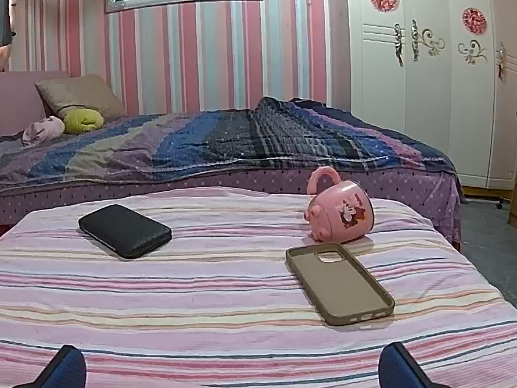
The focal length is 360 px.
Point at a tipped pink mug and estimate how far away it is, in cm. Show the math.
Position in the image: (341, 207)
Opposite edges: (339, 180), (339, 243)
Size in pixels = 243 - 180 = 63 px
Physical size ≈ 8.4 cm
Distance = focal length * physical size / size in pixels = 360 * 8.4 / 63 = 48.0 cm
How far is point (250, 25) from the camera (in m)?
2.521
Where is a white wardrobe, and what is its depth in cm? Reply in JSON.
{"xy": [422, 41], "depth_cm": 192.8}
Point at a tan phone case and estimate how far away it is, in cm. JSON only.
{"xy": [338, 291], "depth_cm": 35.8}
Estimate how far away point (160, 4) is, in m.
2.462
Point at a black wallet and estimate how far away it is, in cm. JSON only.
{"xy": [124, 231], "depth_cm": 49.5}
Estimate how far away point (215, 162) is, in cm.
104.1
